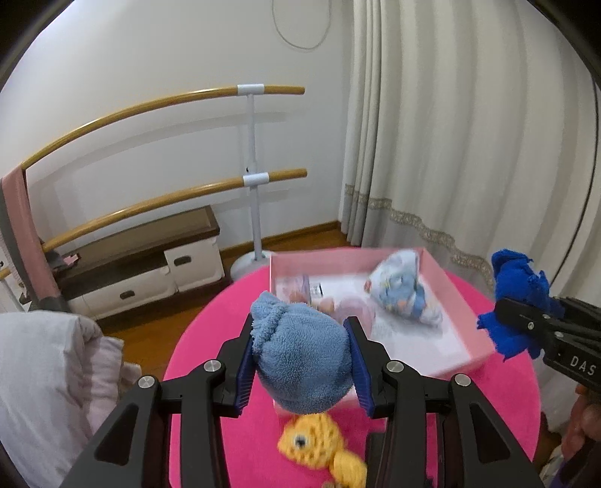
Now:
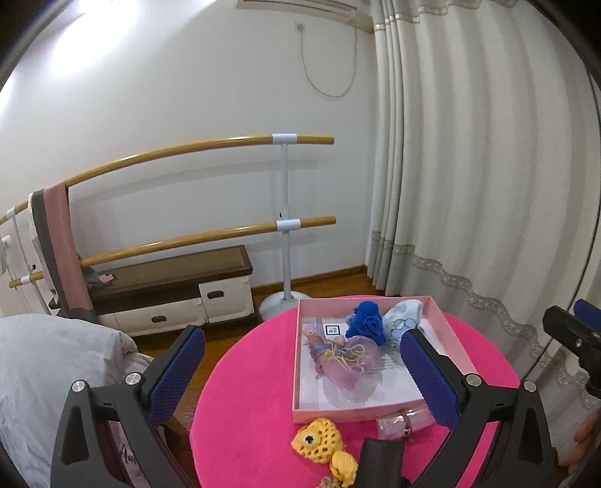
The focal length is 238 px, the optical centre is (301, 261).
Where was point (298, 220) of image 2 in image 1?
[266, 174]
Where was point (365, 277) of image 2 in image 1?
[339, 233]
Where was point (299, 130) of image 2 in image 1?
[267, 81]
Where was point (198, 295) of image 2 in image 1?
[165, 263]
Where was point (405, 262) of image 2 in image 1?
[382, 216]
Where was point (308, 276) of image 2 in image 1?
[279, 234]
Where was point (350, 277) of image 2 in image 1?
[323, 233]
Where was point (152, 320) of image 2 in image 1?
[121, 297]
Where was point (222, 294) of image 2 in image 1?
[190, 259]
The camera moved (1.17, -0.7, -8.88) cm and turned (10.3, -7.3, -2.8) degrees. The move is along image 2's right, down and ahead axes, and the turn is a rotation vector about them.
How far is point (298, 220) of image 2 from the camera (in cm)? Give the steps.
Same point in image 1: (266, 174)
Lens distortion: small
Without the rotation = (266, 174) rotated by (-10.3, 7.3, 2.8) degrees = (301, 220)
Shift in x = 301 - 298 = 3 px, too small to triangulate
Depth by eye ≈ 129.1 cm
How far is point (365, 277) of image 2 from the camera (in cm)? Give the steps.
Same point in image 1: (339, 233)
Lens distortion: small
Without the rotation = (339, 233) rotated by (-10.3, 7.3, 2.8) degrees = (371, 278)
Shift in x = 371 - 365 = 6 px, too small to triangulate
Depth by eye ≈ 204.0 cm
